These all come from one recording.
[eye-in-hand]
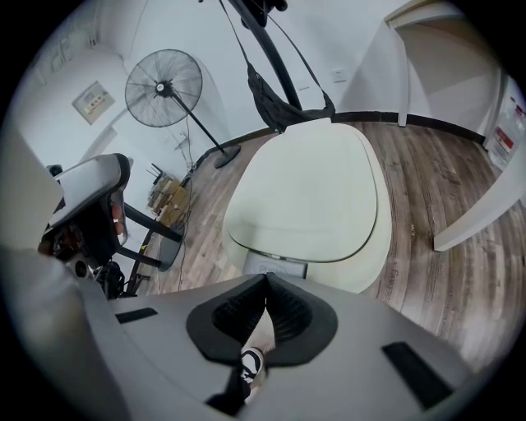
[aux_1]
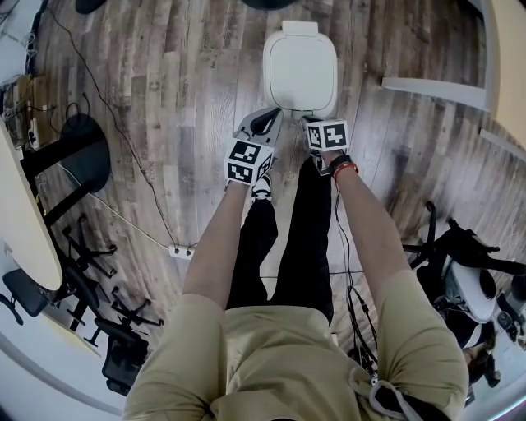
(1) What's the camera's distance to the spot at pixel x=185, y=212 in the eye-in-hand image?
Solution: 126.9 cm
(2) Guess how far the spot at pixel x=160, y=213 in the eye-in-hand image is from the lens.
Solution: 135.9 cm
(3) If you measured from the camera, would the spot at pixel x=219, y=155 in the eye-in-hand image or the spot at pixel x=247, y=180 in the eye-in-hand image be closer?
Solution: the spot at pixel x=247, y=180 in the eye-in-hand image
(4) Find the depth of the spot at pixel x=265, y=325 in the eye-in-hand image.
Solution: 47.2 cm
